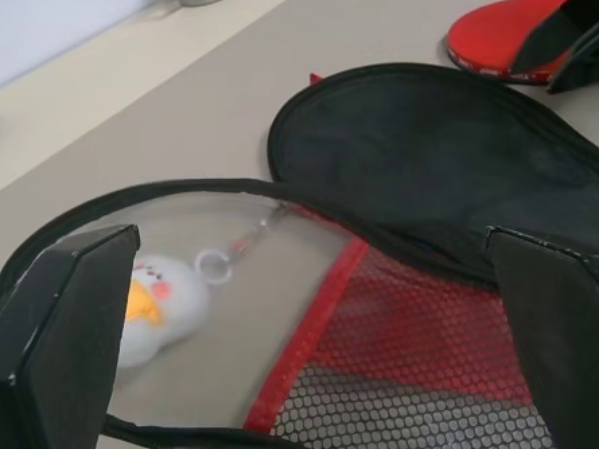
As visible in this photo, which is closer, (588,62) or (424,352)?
(424,352)

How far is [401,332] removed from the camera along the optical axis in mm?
252

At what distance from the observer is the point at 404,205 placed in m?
0.31

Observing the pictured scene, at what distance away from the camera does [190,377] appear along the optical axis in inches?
10.31

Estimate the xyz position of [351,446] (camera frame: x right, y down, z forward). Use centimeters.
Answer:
(2.1, 8.8, 21.8)

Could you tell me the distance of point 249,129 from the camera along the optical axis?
1.395 ft

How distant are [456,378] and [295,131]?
0.22 meters

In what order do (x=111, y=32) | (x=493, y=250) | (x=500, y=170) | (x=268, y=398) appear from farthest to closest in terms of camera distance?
(x=111, y=32) > (x=500, y=170) > (x=268, y=398) > (x=493, y=250)

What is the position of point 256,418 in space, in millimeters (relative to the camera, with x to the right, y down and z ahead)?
(-18, 81, 226)

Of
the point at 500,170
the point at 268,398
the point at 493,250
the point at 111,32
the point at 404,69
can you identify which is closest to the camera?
the point at 493,250

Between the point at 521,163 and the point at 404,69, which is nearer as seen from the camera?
the point at 521,163

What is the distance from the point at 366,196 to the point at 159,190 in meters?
0.14

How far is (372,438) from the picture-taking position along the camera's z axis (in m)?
0.22

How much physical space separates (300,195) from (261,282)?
0.209 ft

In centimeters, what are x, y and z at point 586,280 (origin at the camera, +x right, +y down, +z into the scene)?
(3.9, 0.8, 7.6)

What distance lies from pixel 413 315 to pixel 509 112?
18.1 cm

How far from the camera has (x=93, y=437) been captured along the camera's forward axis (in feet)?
0.26

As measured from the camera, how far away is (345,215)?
1.023 feet

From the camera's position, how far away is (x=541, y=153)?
0.33 m

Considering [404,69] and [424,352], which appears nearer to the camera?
[424,352]

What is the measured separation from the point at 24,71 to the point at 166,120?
0.28 m

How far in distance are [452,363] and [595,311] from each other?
0.17m

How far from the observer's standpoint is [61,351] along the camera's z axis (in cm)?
6.7
